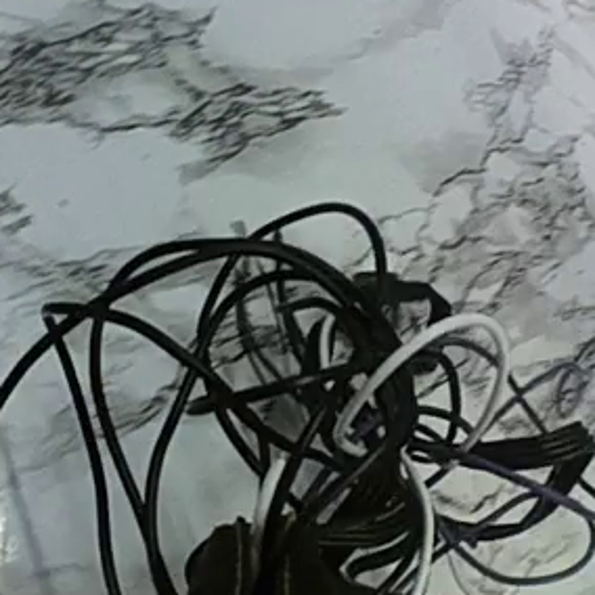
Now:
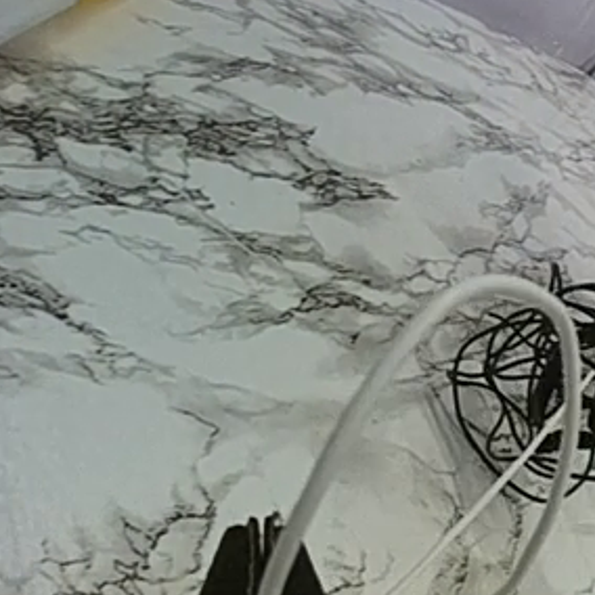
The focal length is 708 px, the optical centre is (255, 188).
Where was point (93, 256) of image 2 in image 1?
out of view
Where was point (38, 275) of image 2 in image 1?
out of view
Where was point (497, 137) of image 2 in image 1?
out of view
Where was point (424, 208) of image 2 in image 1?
[383, 118]
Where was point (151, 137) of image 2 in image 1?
out of view
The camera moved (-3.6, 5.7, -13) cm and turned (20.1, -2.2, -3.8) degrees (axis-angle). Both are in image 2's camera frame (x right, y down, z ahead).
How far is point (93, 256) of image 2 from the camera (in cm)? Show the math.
In image 1: out of view, so can't triangulate
Estimated depth ≈ 24.3 cm
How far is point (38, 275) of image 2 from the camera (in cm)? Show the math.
In image 1: out of view, so can't triangulate
Estimated depth ≈ 22.6 cm
